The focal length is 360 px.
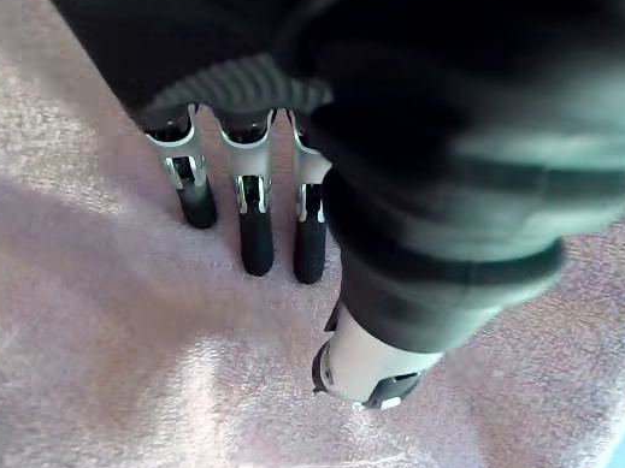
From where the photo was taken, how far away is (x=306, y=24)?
64 millimetres

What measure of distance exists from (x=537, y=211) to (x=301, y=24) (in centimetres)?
4.8

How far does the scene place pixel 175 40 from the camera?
7.4cm

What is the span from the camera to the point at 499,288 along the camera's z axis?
0.07 meters

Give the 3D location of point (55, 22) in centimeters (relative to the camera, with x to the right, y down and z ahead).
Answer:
(-11.4, -9.4, 16.7)

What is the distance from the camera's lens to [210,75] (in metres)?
0.08

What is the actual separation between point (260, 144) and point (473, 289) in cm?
10.1

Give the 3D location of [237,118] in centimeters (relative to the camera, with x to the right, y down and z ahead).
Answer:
(-2.3, -3.5, 11.3)

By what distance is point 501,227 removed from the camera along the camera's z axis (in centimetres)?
5.8

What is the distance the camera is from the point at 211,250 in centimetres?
16.9

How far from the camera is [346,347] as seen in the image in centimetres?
9.6

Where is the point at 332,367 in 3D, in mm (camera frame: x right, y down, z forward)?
(6, 40, 107)

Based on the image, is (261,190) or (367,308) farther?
(261,190)

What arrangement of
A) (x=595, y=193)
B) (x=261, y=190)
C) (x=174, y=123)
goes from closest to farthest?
(x=595, y=193), (x=174, y=123), (x=261, y=190)

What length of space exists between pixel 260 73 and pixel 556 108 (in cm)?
5.2

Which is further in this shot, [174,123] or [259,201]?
[259,201]

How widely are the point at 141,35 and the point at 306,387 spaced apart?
14.2cm

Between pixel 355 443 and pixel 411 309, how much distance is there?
11.7 cm

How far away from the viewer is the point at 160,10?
0.07 meters

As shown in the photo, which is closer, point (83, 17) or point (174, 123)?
point (83, 17)

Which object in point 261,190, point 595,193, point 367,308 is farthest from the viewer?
point 261,190

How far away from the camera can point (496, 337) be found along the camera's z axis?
6.92 inches

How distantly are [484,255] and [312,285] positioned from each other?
0.392 ft
